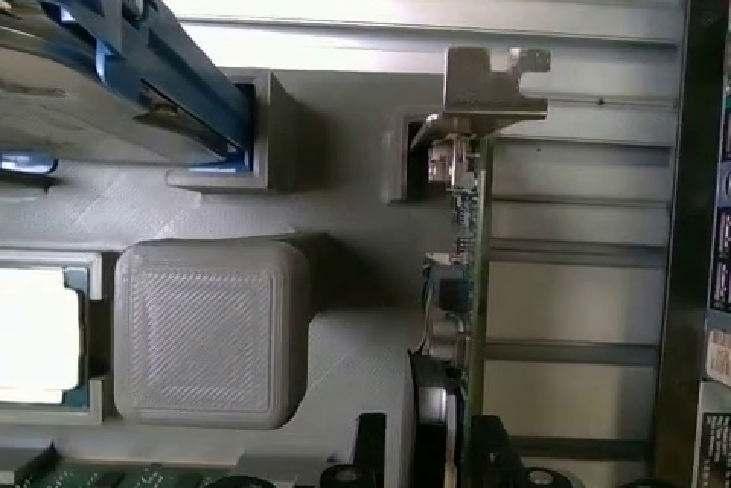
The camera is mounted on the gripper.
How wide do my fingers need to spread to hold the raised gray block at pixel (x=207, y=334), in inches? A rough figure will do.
approx. 1 inch

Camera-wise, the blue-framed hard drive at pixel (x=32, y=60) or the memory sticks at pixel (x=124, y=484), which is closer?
the blue-framed hard drive

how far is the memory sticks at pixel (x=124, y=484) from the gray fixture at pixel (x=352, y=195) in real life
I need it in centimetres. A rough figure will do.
approx. 14 centimetres

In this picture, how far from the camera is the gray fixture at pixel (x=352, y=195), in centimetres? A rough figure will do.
approx. 23 centimetres

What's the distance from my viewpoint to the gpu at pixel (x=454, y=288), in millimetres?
approx. 160 millimetres

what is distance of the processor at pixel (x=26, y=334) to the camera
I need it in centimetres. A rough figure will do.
approx. 22 centimetres

